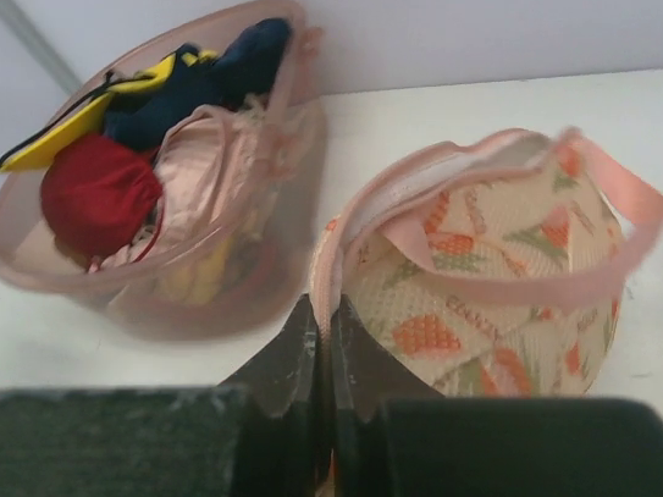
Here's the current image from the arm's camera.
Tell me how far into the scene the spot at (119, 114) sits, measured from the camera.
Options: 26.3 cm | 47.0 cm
47.0 cm

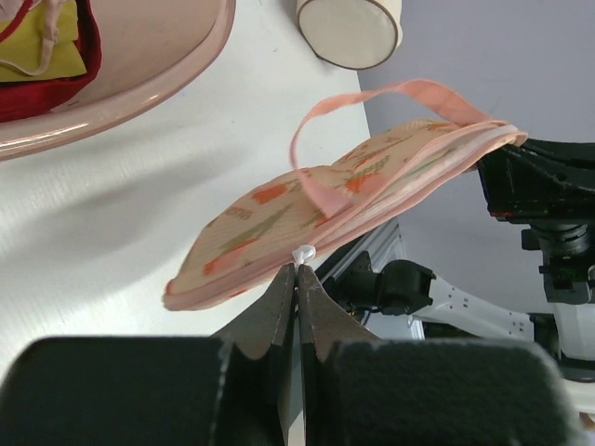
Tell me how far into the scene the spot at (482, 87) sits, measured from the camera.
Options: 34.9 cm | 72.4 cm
72.4 cm

